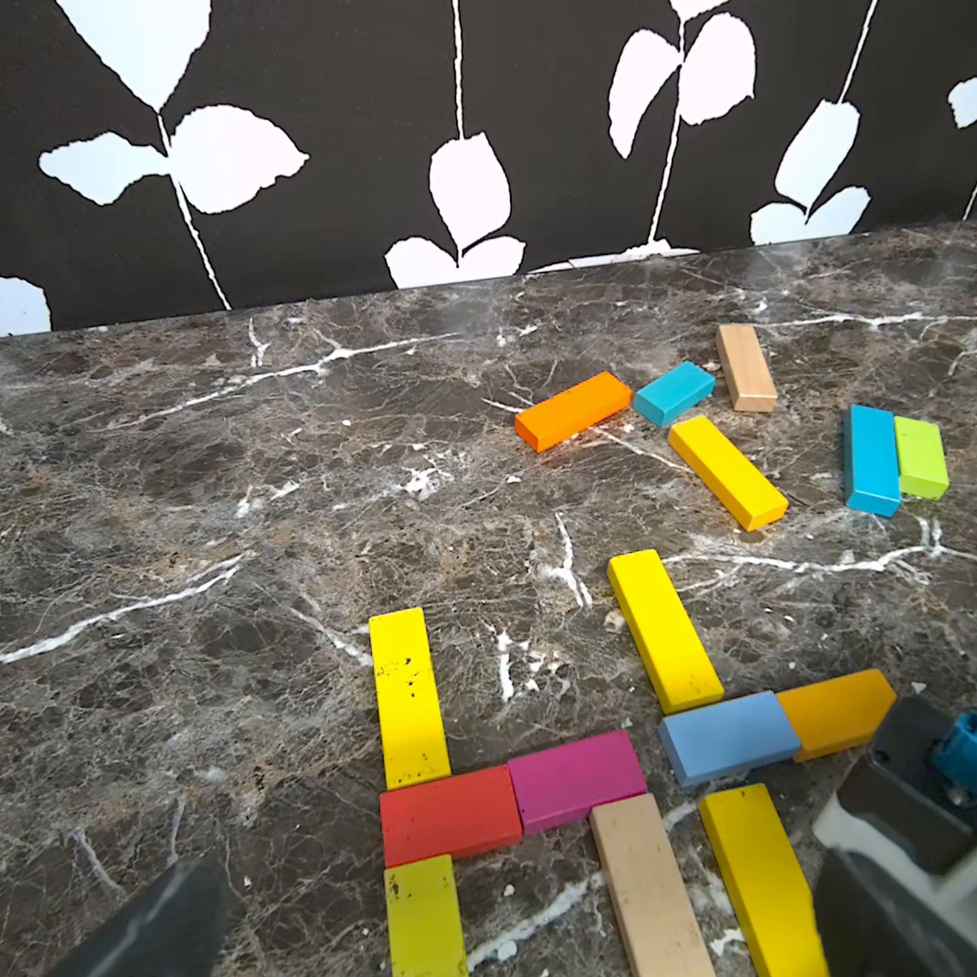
The red bar @ (454, 816) length? [centimetres] Tell me briefly.
About 5.9 centimeters, I think.
The pink bar @ (582, 774) length? [centimetres] Tell me briefly.
About 5.9 centimeters, I think.
Figure out whether the yellow block @ (430, 972) or the pink bar @ (582, 774) is nearer the camera. Tell me briefly.
The yellow block, by the look of it.
Report the point-to-point distance between the yellow bar @ (680, 668) and the yellow block @ (430, 972). [centimetres] Tell me briefly.
About 17.2 centimeters, straight-line.
What's the camera depth reading for the yellow bar @ (680, 668)? [centimetres] Answer in a sentence.
The camera is 31.9 centimeters from the yellow bar @ (680, 668).
